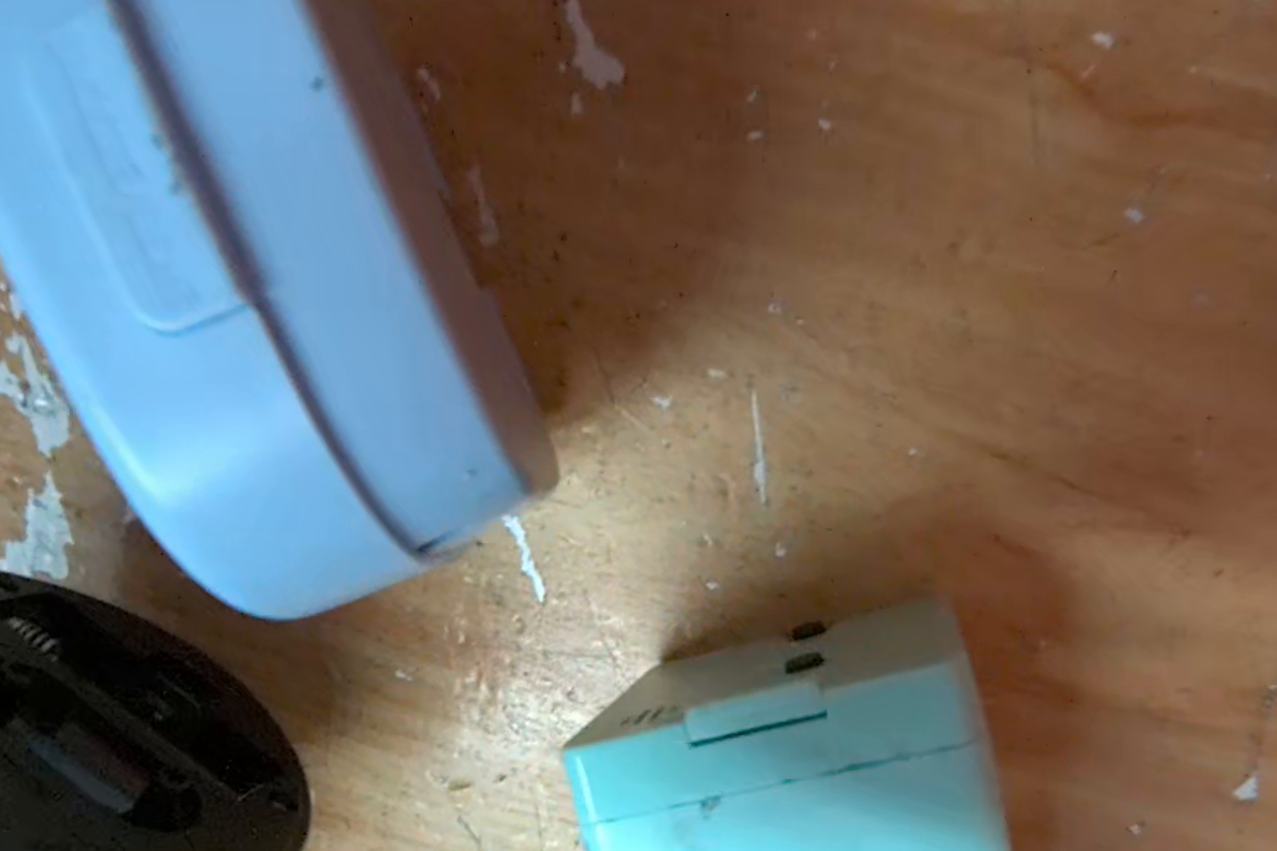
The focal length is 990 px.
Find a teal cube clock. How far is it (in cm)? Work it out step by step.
Pixel: (783, 778)
Edges: (580, 822), (986, 737)
Size in the image = √((986 − 580)² + (822 − 737)²) = 415 px
Physical size ≈ 5.9 cm
Depth = focal length × physical size ÷ size in the image = 990 × 5.9 ÷ 415 = 14.1 cm
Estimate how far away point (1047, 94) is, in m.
0.17
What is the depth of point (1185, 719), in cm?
19.2
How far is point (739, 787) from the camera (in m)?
0.14
